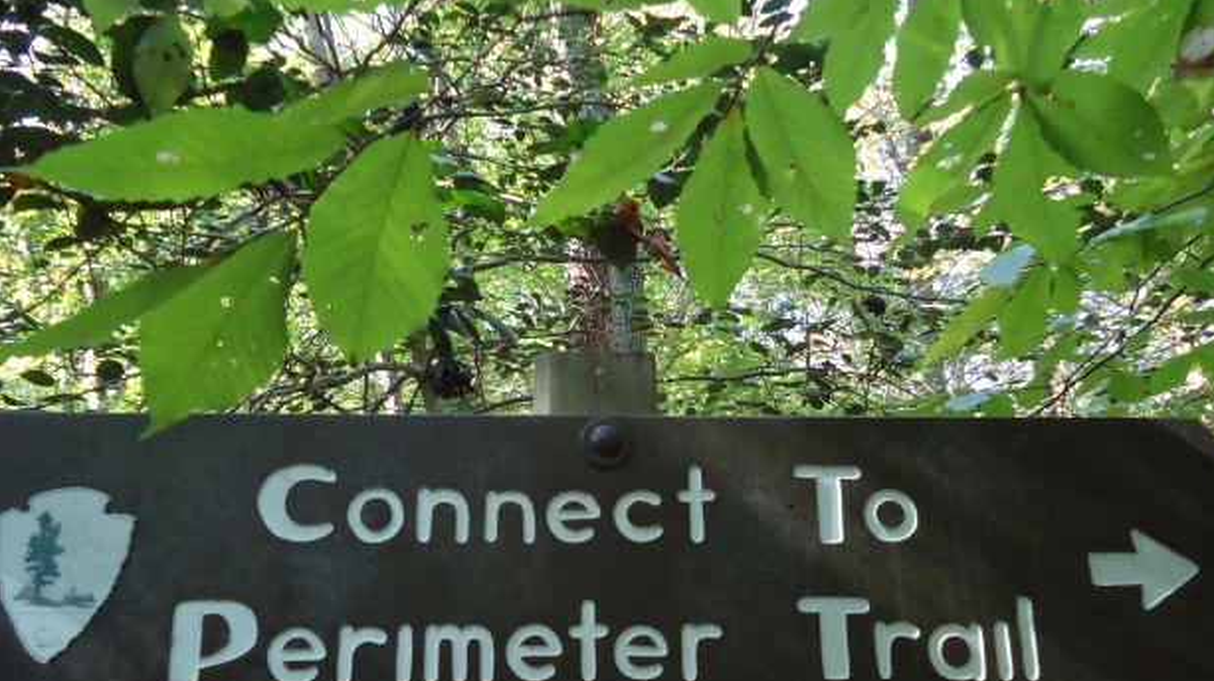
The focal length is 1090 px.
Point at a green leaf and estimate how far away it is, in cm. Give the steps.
Pixel: (222, 143)
Opposite edges: (28, 175), (424, 88)
Size in pixels = √((424 - 28)² + (175 - 88)²) = 405 px
Physical size ≈ 10.9 cm
Distance from the camera = focal length × physical size / size in pixels = 1090 × 10.9 / 405 = 29.3 cm
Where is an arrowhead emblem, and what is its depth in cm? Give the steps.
Pixel: (58, 565)
Opposite edges: (28, 654), (86, 489)
Size in pixels = √((86 - 28)² + (654 - 489)²) = 175 px
Physical size ≈ 7.7 cm
Distance from the camera = focal length × physical size / size in pixels = 1090 × 7.7 / 175 = 48.0 cm
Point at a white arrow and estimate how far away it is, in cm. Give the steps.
Pixel: (1143, 569)
Opposite edges: (1090, 567), (1197, 571)
Size in pixels = √((1197 - 1090)² + (571 - 567)²) = 107 px
Physical size ≈ 5.0 cm
Distance from the camera = focal length × physical size / size in pixels = 1090 × 5.0 / 107 = 50.9 cm
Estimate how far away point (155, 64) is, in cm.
52.8
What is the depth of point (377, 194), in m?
0.320
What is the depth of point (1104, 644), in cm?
49.7
